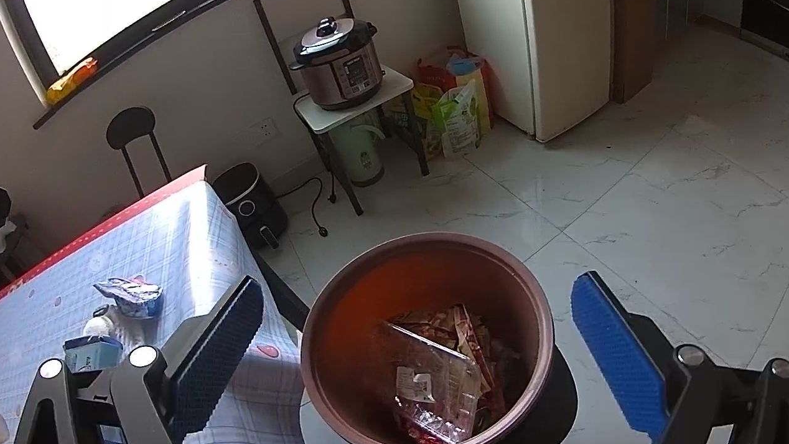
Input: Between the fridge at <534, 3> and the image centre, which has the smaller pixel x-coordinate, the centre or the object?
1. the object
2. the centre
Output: 2. the centre
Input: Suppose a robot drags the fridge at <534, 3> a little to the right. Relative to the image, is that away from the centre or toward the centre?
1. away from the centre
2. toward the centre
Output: 1. away from the centre
